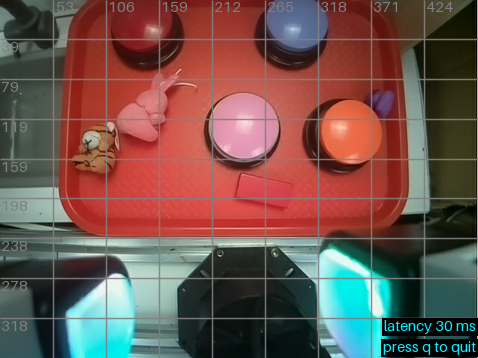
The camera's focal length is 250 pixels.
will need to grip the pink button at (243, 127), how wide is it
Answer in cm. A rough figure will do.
8
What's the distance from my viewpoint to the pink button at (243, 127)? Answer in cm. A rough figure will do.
26
